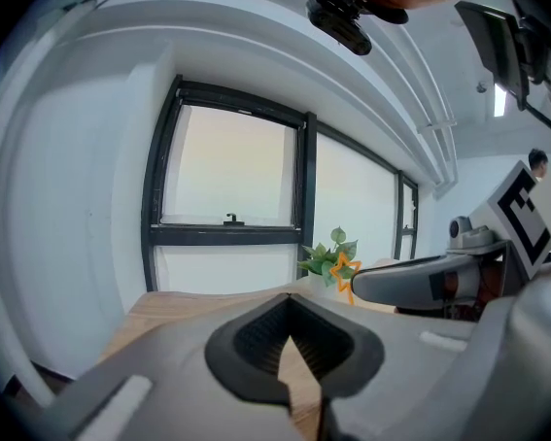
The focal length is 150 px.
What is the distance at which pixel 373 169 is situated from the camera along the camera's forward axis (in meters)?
1.323

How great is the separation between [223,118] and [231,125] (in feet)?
0.217

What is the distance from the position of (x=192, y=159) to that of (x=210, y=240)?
431 millimetres

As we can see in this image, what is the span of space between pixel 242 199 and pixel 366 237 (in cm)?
122.0

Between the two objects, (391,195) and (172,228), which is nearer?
(172,228)

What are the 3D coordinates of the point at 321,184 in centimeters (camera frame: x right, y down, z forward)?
(32.7, -26.4, 100.7)

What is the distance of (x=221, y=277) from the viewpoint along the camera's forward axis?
2.490 ft

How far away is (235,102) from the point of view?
699 millimetres

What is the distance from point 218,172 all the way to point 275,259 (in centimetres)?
60.6

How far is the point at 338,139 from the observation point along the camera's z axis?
1062 mm

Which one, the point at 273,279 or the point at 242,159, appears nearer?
the point at 242,159

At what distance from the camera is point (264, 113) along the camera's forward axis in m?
0.766

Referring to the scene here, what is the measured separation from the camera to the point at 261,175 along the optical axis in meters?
0.854

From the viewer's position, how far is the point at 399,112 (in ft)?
2.743

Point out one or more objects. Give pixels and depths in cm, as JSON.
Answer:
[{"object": "star", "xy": [343, 270], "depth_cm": 35.9}]

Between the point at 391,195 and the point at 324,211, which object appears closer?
the point at 324,211

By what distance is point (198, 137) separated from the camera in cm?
69.0

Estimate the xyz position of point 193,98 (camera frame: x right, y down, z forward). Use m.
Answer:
(-0.453, -0.657, 0.608)
